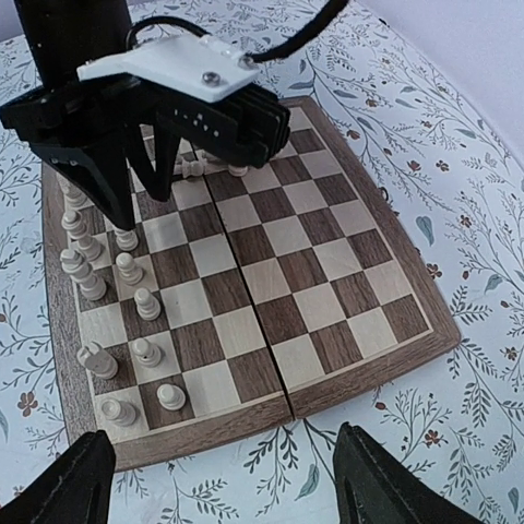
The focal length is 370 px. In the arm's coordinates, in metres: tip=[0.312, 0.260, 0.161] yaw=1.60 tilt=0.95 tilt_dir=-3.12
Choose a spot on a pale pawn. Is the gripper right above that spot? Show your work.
Pale pawn: pixel (92, 357)
Spot straight below the gripper: (220, 450)
Offset right in the image: about -0.073 m
Offset up in the image: about 0.051 m
Image right, in the arm's axes = (cos(yaw), sin(yaw)) = (cos(1.60), sin(1.60)) = (-0.029, 1.000)
Image up, in the arm's axes = (-sin(yaw), cos(yaw)) = (-1.000, -0.029)
Move = offset right * image right + offset up * image up = -0.073 * (-0.029, 1.000) + 0.051 * (-1.000, -0.029) = (-0.049, -0.074) m
New position = tip + move = (0.312, 0.260) + (-0.049, -0.074) = (0.263, 0.186) m
Distance to move = sqrt((-0.049)^2 + (-0.074)^2) = 0.089 m
Lined up (within 0.02 m)? 0.089 >= 0.02, so no
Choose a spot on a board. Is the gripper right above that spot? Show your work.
Board: pixel (288, 278)
Spot straight below the gripper: (220, 450)
Offset right in the image: about 0.050 m
Offset up in the image: about 0.116 m
Image right, in the arm's axes = (cos(yaw), sin(yaw)) = (cos(1.60), sin(1.60)) = (-0.029, 1.000)
Image up, in the arm's axes = (-sin(yaw), cos(yaw)) = (-1.000, -0.029)
Move = offset right * image right + offset up * image up = 0.050 * (-0.029, 1.000) + 0.116 * (-1.000, -0.029) = (-0.117, 0.047) m
New position = tip + move = (0.312, 0.260) + (-0.117, 0.047) = (0.195, 0.307) m
Distance to move = sqrt((-0.117)^2 + 0.047^2) = 0.126 m
Lined up (within 0.02 m)? 0.126 >= 0.02, so no
